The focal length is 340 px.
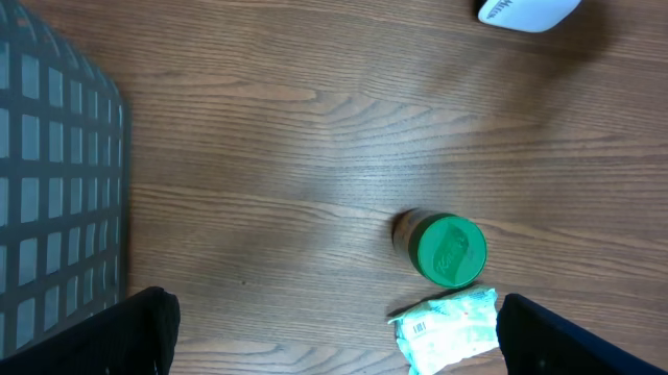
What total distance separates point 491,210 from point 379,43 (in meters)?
0.230

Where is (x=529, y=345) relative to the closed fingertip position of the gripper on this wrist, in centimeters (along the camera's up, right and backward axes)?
(-0.4, 4.8, 1.4)

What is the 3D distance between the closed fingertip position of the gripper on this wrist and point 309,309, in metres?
0.301

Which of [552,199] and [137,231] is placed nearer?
[137,231]

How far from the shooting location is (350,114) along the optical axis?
0.375 m

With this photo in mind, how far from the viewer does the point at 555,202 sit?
1.312ft

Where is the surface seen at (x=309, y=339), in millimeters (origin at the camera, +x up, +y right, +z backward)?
(-169, -30, -378)

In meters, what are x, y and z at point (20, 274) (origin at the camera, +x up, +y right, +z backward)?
(-0.049, -0.179, -0.190)

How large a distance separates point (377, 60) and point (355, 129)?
0.265ft

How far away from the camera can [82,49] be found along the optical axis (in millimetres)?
348

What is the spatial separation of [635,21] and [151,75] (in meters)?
0.561

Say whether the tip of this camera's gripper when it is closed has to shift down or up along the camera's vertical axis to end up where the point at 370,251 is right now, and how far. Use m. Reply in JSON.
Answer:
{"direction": "down", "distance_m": 0.037}

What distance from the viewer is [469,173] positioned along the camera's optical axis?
1.277ft

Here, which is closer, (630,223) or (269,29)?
(269,29)

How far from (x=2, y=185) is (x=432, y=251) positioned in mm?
295

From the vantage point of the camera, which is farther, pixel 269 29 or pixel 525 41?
pixel 525 41

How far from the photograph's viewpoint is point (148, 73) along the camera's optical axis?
0.355 metres

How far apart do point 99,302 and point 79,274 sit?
0.048 m

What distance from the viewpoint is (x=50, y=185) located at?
0.214m

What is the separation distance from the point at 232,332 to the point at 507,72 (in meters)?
0.430

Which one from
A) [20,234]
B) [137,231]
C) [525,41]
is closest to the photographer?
[20,234]

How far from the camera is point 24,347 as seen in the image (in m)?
0.196

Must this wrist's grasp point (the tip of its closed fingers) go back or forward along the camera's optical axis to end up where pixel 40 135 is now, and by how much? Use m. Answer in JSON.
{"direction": "forward", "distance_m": 0.108}

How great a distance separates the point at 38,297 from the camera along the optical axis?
0.204 m

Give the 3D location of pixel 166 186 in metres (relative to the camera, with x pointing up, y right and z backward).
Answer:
(0.002, -0.181, -0.359)

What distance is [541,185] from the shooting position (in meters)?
0.398

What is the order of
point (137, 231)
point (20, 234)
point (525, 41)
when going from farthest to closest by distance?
point (525, 41) > point (137, 231) > point (20, 234)
